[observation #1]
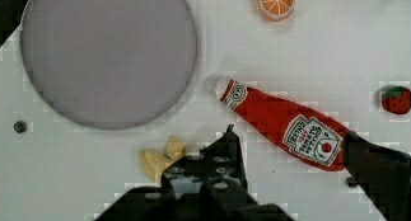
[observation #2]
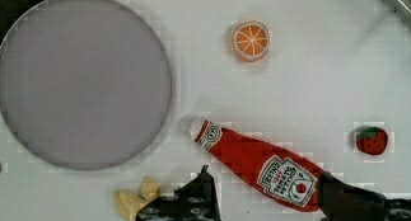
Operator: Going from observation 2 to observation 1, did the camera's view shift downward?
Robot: yes
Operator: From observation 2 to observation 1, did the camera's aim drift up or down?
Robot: down
